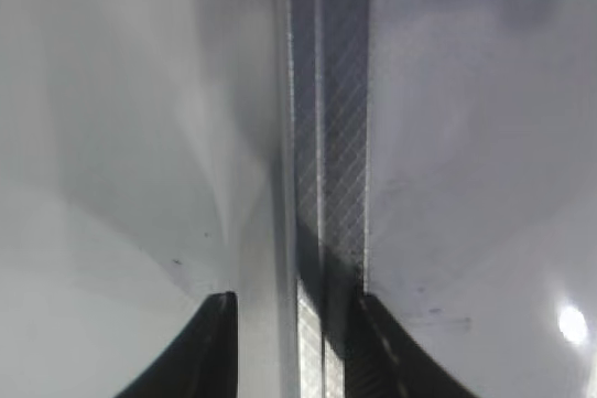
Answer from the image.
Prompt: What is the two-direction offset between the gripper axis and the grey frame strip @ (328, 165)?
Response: Move 0.007m right and 0.039m up.

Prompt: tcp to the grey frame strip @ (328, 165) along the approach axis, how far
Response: 0.012m along the approach axis.

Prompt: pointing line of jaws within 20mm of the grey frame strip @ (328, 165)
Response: No.

